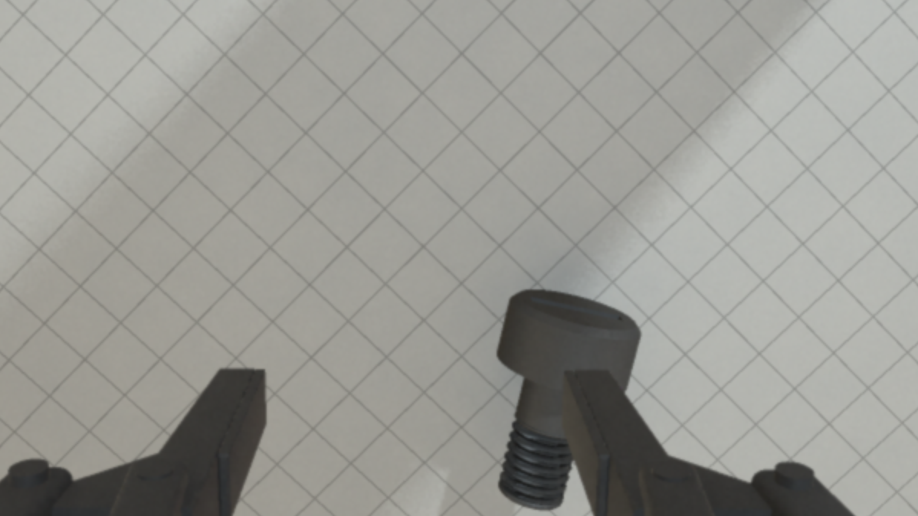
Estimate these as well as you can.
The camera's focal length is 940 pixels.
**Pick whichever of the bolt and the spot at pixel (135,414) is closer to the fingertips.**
the bolt

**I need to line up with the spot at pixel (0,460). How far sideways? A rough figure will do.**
102 millimeters left

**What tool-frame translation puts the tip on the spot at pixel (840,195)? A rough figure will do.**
101 millimeters right, 19 millimeters up, 73 millimeters forward

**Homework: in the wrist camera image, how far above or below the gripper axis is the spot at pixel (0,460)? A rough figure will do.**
46 millimeters down

